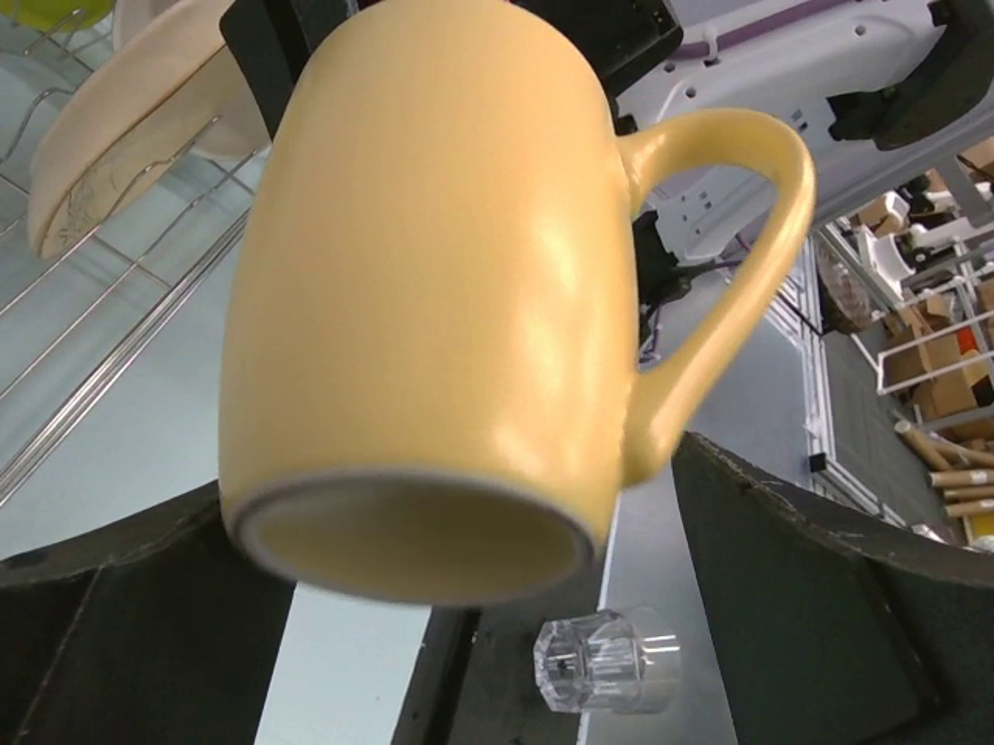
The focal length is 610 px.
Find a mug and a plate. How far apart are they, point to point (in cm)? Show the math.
Mug: pixel (440, 410), depth: about 7.9 cm
Plate: pixel (171, 81), depth: about 26.4 cm
Offset across the image: about 19.2 cm
Depth offset = 26.4 - 7.9 = 18.5 cm
Total distance = sqrt(offset across the image^2 + depth offset^2) = sqrt(19.2^2 + 18.5^2) = 26.7 cm
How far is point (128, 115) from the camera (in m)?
0.258
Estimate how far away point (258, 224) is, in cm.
10.0
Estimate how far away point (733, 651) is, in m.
0.111
